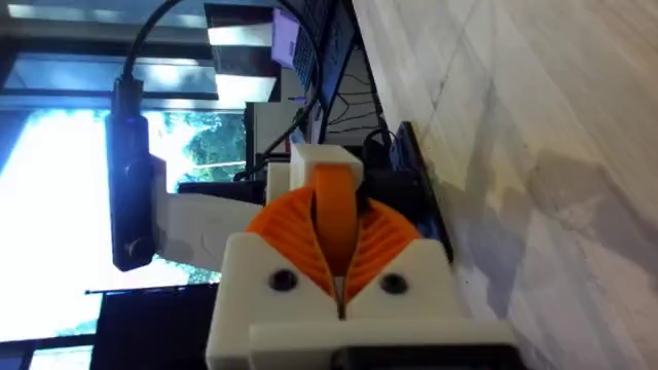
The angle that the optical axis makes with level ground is 10°.
